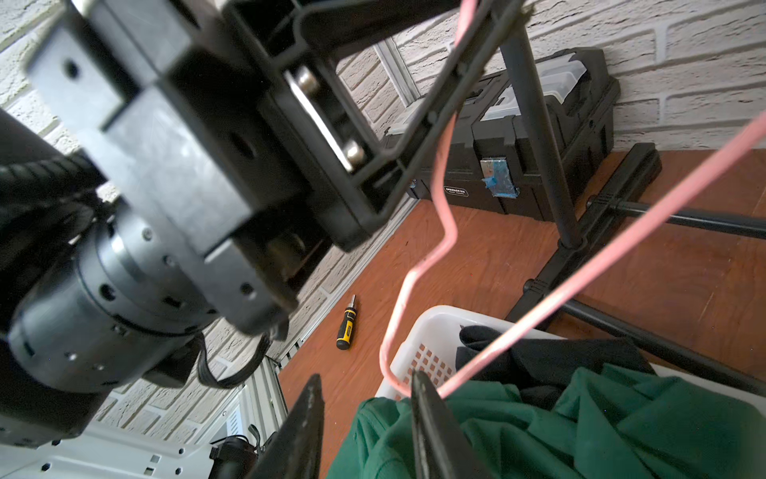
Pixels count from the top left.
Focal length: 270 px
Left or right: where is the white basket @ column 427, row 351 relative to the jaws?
right
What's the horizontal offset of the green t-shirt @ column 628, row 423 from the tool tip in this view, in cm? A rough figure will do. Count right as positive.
15
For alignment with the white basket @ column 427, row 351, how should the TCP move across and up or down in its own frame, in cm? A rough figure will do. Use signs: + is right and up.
7, -19
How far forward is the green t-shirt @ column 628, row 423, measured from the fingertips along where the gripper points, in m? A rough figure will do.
0.04
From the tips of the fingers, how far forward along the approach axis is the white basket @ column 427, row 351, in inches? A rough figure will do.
7
